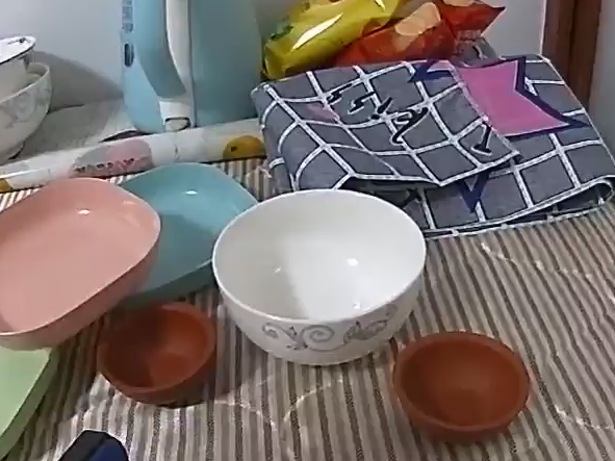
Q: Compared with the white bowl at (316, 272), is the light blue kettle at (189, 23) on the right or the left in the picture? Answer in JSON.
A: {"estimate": "left"}
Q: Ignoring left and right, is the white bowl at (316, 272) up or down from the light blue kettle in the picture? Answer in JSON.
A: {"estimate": "down"}
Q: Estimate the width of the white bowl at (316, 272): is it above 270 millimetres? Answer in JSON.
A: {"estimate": false}
